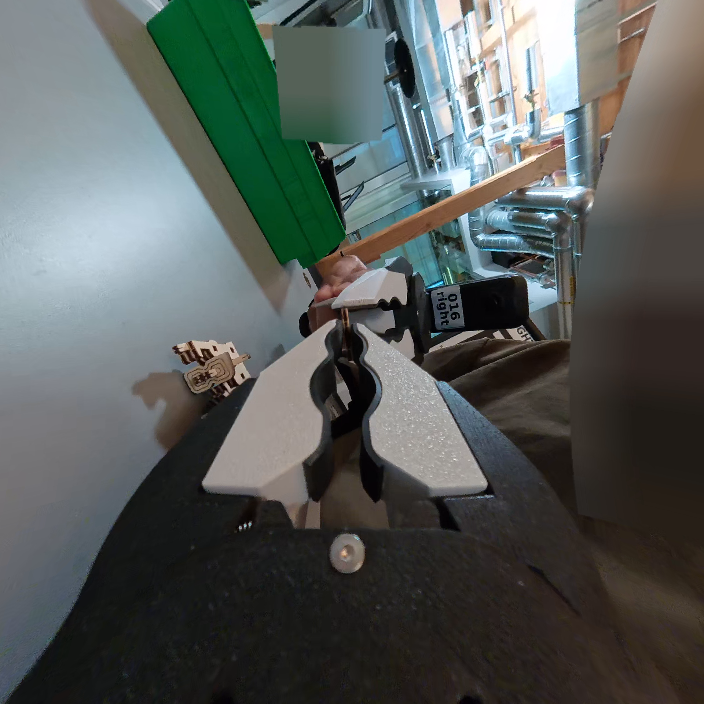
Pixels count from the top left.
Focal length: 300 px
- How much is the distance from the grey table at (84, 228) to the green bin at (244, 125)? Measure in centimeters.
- ~30.2 cm
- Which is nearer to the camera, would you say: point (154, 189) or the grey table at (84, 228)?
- The grey table at (84, 228)
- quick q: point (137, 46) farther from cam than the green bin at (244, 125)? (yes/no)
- No
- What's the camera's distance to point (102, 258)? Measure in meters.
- ~0.126 m
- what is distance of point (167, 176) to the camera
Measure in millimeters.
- ~212 mm
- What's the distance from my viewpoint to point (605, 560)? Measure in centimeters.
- ~18.2 cm
